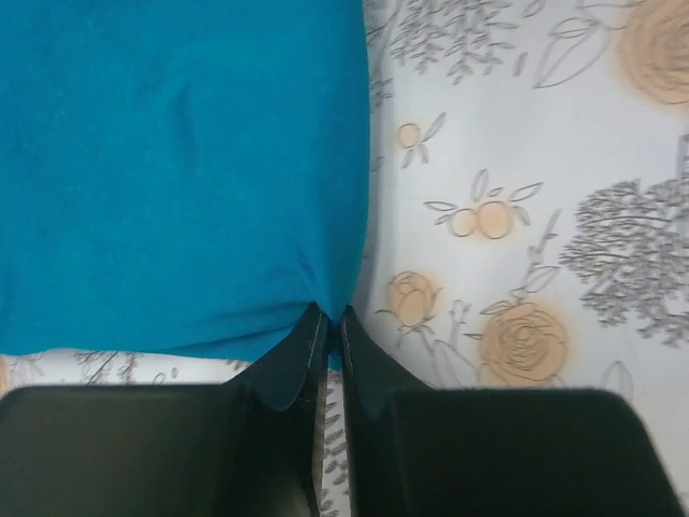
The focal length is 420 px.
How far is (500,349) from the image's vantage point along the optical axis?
14.0 cm

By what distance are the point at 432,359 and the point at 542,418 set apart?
0.119 metres

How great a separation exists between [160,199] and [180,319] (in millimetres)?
47

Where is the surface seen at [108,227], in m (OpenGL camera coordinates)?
(-0.093, 0.014, -0.172)

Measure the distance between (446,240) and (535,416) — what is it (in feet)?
0.388

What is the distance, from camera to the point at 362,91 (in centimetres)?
14.2

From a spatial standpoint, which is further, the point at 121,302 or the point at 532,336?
the point at 121,302

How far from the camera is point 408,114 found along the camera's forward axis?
14.9 cm

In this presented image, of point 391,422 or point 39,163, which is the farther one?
point 39,163

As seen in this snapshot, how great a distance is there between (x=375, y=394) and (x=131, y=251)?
134 millimetres

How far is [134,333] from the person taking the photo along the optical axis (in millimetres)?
170

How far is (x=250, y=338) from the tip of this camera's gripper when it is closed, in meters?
0.033

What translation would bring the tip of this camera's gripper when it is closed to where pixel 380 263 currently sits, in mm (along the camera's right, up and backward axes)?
(17, 18, -3)

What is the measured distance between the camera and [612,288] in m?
0.131

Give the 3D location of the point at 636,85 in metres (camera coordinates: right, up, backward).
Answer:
(0.093, 0.055, -0.129)

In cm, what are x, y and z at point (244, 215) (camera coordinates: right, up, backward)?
(-3.3, 1.7, -15.3)

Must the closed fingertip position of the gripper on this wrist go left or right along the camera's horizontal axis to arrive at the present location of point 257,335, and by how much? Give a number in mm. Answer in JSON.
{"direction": "left", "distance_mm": 28}

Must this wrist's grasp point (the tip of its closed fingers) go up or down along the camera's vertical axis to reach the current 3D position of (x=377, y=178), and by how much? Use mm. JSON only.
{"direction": "up", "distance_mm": 48}

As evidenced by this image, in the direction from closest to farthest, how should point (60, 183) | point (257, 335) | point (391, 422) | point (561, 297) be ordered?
1. point (391, 422)
2. point (561, 297)
3. point (257, 335)
4. point (60, 183)

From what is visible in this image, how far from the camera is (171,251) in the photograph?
0.163m

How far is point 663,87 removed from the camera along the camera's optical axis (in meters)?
0.127

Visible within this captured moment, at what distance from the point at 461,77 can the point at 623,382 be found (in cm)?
11.2

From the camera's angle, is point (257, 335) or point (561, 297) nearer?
point (561, 297)

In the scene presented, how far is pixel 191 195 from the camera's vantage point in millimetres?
161

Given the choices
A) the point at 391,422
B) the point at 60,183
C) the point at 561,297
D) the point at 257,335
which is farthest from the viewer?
the point at 60,183

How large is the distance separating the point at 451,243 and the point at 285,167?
6.3 centimetres

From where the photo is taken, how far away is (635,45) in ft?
0.424
